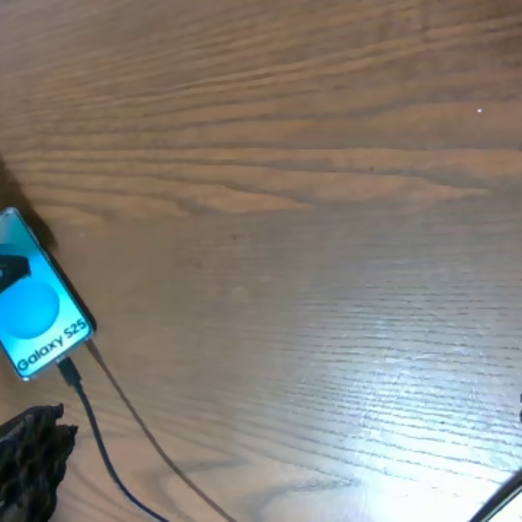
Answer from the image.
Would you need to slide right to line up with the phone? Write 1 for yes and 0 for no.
0
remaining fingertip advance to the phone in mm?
265 millimetres
